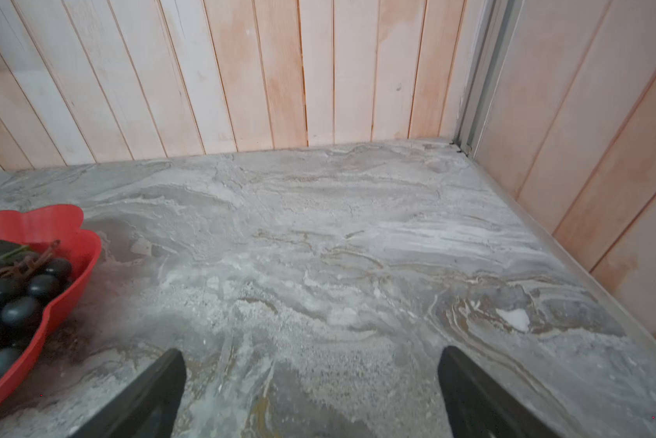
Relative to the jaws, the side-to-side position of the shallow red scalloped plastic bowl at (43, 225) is 26.9 cm to the left.
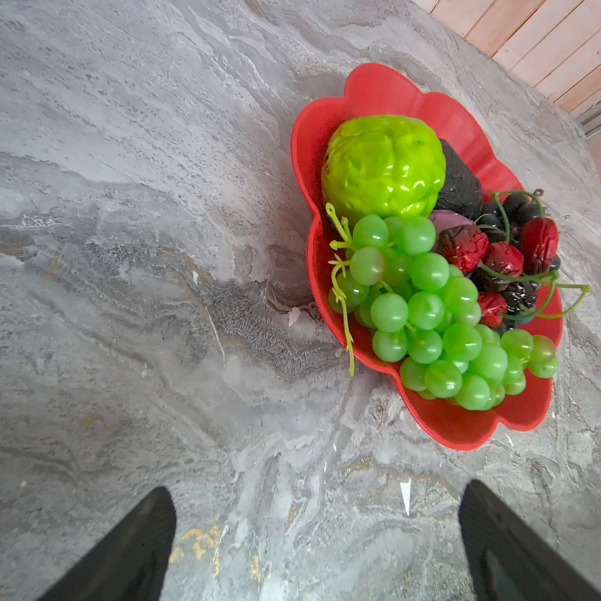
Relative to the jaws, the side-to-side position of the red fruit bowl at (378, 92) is 4.7 cm to the right.
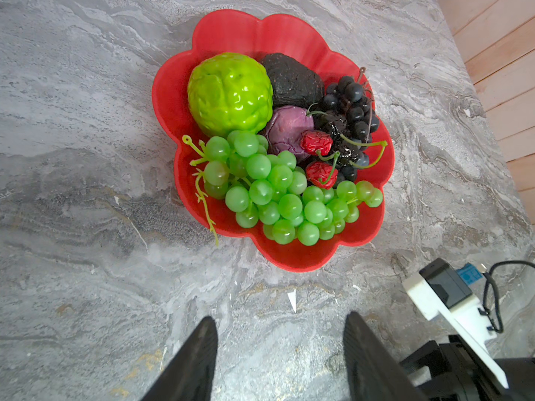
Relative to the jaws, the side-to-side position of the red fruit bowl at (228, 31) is 4.7 cm to the left.
